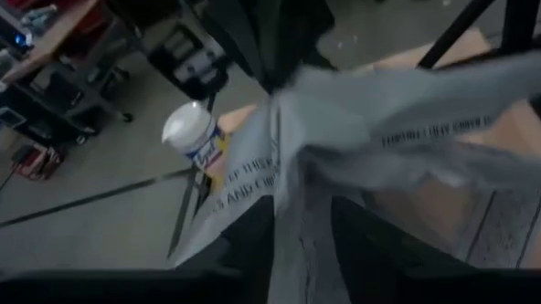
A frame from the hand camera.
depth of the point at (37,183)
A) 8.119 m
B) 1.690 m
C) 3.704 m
C
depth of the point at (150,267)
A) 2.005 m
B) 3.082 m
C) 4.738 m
A
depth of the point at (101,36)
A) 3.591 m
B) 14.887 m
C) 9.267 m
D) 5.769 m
A
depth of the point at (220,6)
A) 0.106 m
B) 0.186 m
B
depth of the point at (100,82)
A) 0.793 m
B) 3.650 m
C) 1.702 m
B
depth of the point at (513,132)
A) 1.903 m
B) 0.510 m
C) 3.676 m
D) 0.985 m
B
